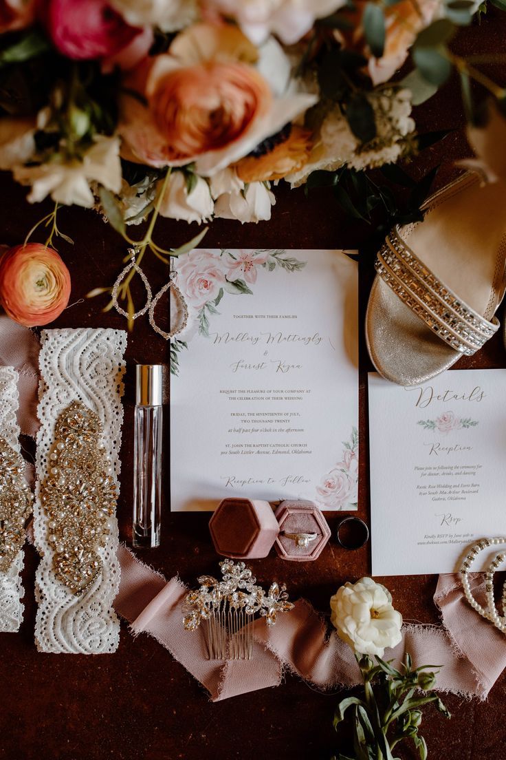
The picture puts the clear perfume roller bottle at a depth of 48.1 cm.
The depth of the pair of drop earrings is 48.6 cm.
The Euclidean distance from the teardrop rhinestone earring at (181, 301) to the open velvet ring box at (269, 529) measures 16.1 cm.
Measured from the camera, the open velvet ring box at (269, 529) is 46.0 cm away.
